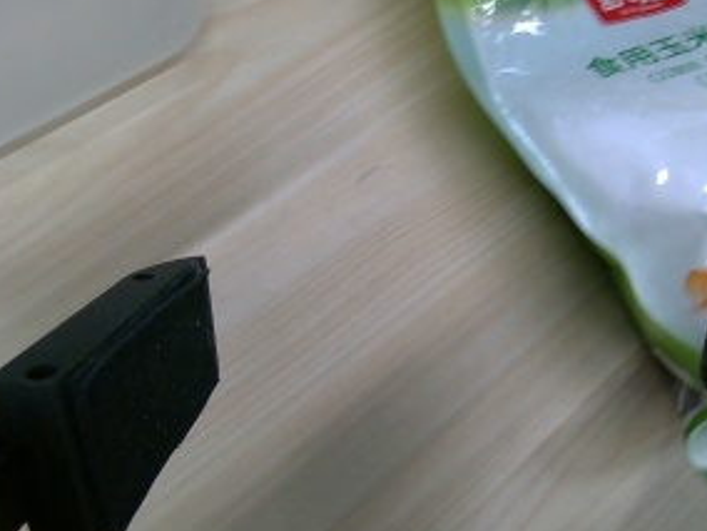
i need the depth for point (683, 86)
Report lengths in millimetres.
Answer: The z-distance from the camera to point (683, 86) is 150 millimetres.
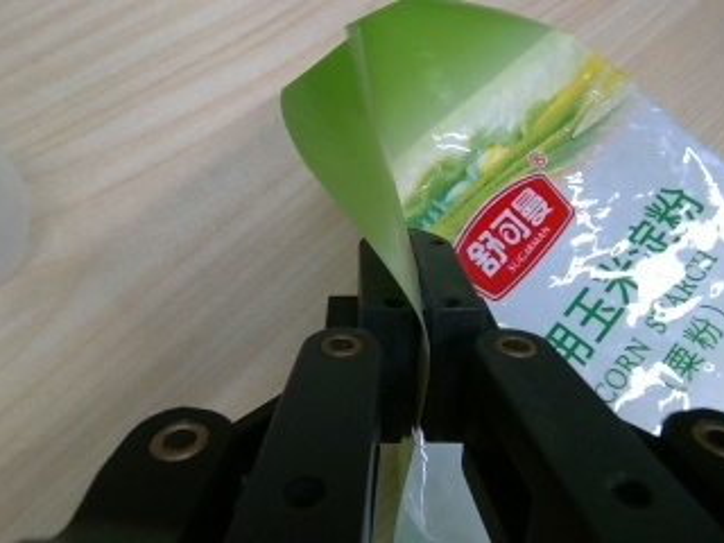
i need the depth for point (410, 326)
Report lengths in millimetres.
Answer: The z-distance from the camera to point (410, 326) is 86 millimetres.
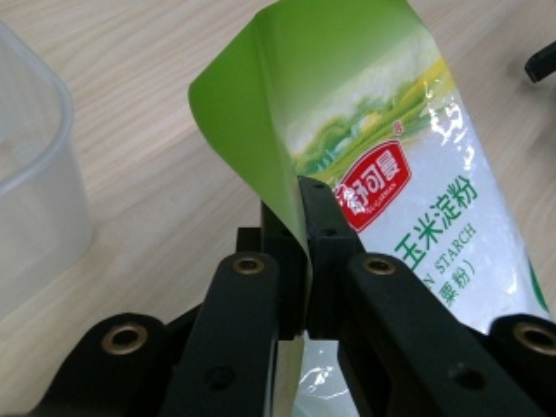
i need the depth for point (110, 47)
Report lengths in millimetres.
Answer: The z-distance from the camera to point (110, 47) is 244 millimetres.
